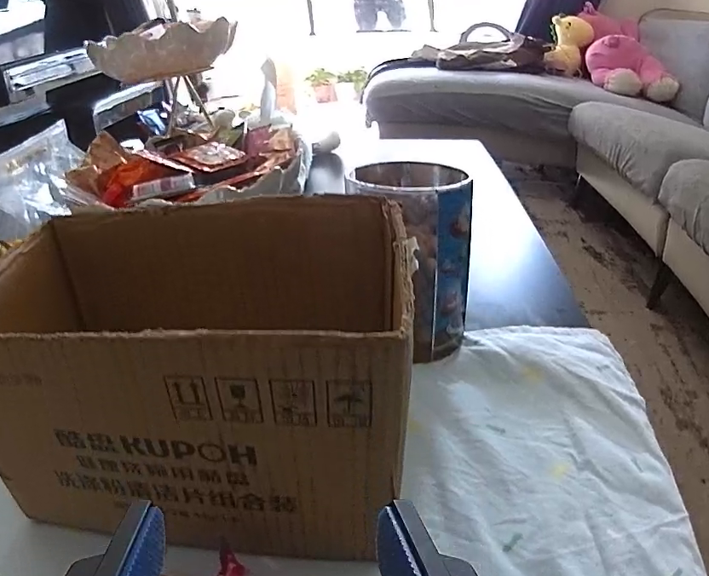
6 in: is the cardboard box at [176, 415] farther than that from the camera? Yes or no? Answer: Yes
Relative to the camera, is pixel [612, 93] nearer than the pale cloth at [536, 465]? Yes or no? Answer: No
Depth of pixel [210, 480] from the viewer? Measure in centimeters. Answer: About 22.2 cm from the camera.
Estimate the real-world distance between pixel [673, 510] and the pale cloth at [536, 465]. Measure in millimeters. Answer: About 103 mm, straight-line.
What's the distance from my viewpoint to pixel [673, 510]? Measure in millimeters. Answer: Depth: 273 mm.
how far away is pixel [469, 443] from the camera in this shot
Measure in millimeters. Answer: Maybe 331 mm.
